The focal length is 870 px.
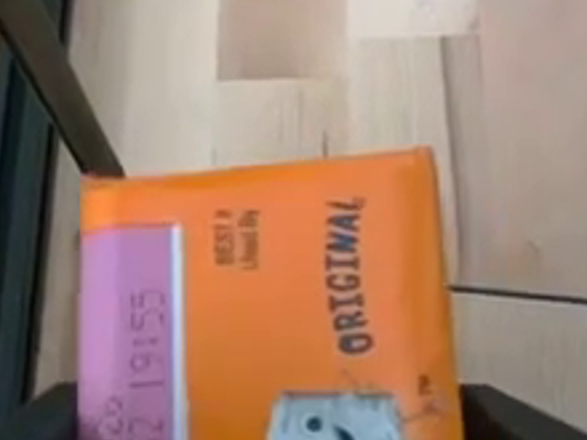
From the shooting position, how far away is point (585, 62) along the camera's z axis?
293 millimetres

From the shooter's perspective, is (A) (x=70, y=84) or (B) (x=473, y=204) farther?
(B) (x=473, y=204)

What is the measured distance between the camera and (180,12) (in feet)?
0.998

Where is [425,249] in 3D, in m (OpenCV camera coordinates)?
(0.013, 0.003, 0.093)

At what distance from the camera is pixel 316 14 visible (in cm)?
30.2

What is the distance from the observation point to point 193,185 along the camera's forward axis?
9.6 centimetres

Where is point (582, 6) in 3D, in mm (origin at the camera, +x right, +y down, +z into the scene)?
(94, -70, 300)

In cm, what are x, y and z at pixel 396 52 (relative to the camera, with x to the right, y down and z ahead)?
(3.3, -5.5, 29.6)

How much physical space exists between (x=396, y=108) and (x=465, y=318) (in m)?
0.094

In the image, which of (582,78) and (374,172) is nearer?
(374,172)

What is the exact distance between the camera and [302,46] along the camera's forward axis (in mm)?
298

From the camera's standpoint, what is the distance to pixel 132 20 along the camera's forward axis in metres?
0.303

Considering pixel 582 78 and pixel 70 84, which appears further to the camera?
pixel 582 78

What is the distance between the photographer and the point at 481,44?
29.6 centimetres

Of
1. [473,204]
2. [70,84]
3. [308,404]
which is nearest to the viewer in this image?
[308,404]

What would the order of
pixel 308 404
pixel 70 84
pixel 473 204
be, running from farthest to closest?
pixel 473 204, pixel 70 84, pixel 308 404

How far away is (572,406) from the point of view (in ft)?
0.687

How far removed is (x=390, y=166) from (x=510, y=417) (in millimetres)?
30

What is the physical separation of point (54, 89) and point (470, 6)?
19.6 cm

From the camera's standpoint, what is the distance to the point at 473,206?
0.906ft

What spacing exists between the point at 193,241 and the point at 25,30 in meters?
0.050
